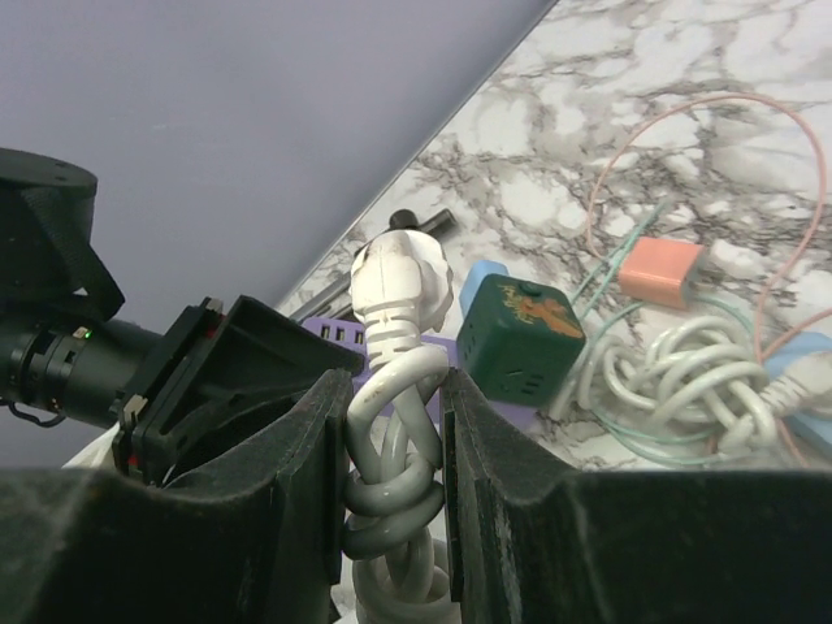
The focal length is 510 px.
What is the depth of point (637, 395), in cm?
28.7
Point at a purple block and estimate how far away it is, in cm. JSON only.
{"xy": [342, 332], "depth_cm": 33.5}
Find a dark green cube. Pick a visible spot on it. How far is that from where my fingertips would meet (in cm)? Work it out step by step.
Where the fingertips would meet: at (398, 382), depth: about 14.9 cm
Dark green cube: at (521, 338), depth: about 27.9 cm
Forward = object depth - fingertip depth = 27.9 - 14.9 = 13.0 cm
Right of the fingertips: about 6.2 cm
Down from the fingertips: about -0.7 cm
Distance = sqrt(forward^2 + right^2 + down^2) = sqrt(13.0^2 + 6.2^2 + (-0.7)^2) = 14.4 cm
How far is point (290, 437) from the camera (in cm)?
9.3
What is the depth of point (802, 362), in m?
0.238
